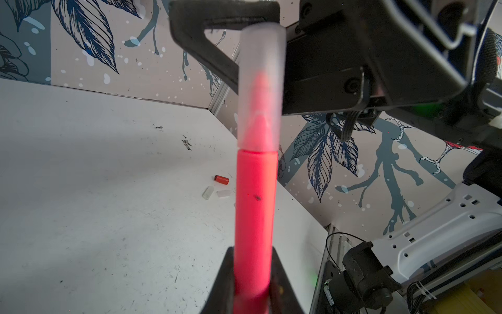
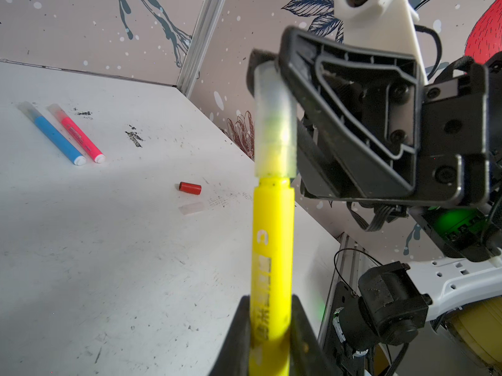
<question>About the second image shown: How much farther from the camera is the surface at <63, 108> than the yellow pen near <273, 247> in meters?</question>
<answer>Around 0.338 m.</answer>
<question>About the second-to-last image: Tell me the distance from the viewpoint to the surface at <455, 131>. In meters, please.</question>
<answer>Around 0.153 m.</answer>
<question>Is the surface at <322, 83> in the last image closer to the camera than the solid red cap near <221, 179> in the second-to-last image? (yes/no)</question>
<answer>Yes.</answer>
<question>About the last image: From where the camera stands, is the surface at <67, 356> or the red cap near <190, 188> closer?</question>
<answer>The surface at <67, 356>.</answer>
